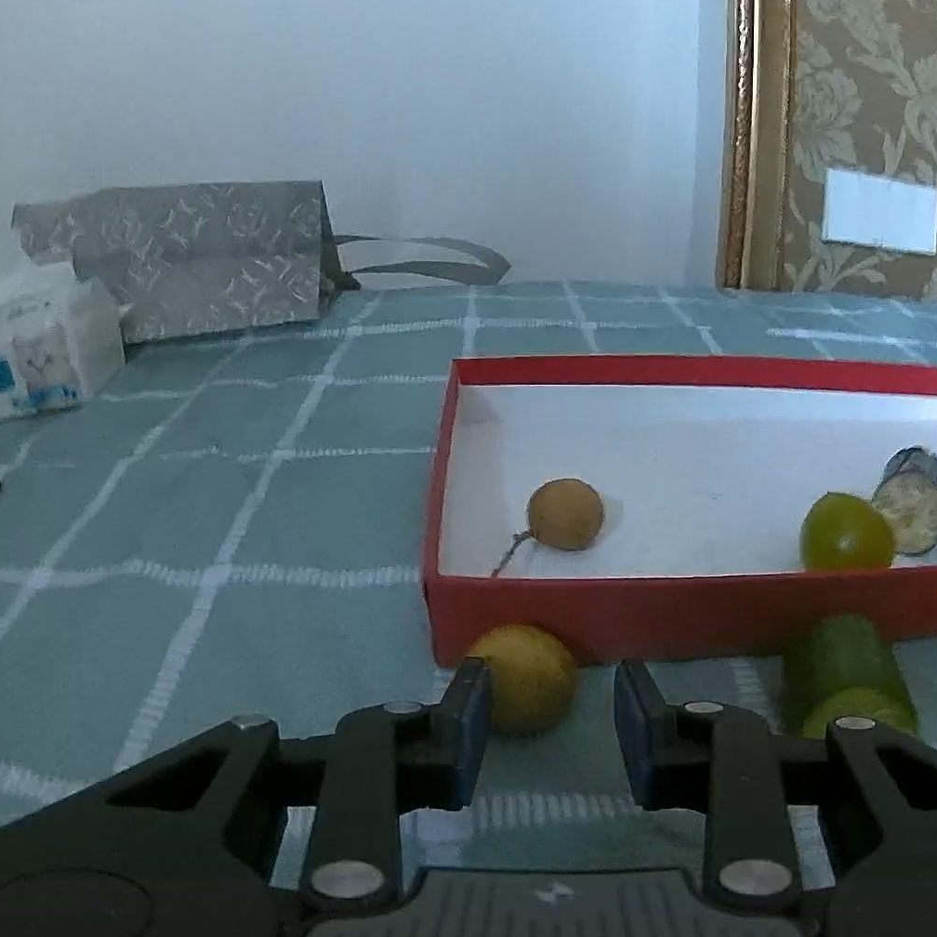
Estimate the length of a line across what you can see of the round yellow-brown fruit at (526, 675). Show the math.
Real size ~ 2.9 cm
Edge pixels: (510, 624), (543, 731)
Size in pixels = sqrt((543 - 510)**2 + (731 - 624)**2) = 112 px
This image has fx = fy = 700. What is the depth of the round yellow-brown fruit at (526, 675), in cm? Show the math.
Distance from the camera = focal length * real size / size in pixels = 700 * 2.9 / 112 = 18.1 cm
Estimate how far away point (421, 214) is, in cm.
76.2
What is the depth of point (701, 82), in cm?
71.3
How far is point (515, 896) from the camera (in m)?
0.058
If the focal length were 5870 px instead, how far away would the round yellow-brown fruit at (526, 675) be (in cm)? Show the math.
Distance from the camera = focal length * real size / size in pixels = 5870 * 2.9 / 112 = 152.0 cm
